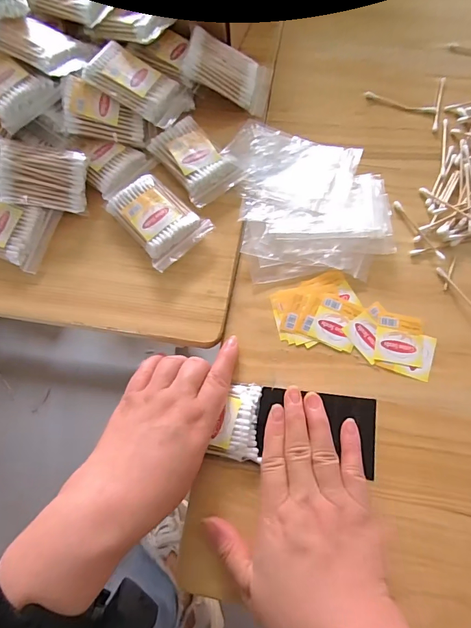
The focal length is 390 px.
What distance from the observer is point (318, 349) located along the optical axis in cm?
33.3

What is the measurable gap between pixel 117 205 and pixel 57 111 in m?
0.110

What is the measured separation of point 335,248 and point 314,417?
0.151 m

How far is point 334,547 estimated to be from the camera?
252mm

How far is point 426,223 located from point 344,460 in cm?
22.8

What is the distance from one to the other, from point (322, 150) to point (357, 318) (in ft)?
0.565

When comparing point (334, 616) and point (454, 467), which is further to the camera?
point (454, 467)

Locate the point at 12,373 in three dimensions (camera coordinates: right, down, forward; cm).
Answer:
(-50.7, 13.5, 89.2)

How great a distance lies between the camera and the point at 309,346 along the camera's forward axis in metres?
0.334

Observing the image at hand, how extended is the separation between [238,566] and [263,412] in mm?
105

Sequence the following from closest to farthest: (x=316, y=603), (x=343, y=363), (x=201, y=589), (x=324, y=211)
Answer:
(x=316, y=603), (x=201, y=589), (x=343, y=363), (x=324, y=211)

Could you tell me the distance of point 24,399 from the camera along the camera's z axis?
88.3cm

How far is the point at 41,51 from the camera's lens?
1.179ft

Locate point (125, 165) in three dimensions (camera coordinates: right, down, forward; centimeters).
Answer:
(-10.7, -14.5, 38.3)

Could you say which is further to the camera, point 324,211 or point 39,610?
point 324,211

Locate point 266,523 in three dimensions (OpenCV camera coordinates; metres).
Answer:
(0.021, 0.144, 0.271)

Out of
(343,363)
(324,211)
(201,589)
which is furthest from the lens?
(324,211)

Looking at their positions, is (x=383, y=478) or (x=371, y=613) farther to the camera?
(x=383, y=478)

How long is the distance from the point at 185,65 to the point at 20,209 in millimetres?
209

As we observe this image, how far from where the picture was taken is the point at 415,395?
32.0 cm

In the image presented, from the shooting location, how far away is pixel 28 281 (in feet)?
1.180

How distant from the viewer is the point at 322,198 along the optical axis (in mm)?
363

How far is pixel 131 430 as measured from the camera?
0.269 metres
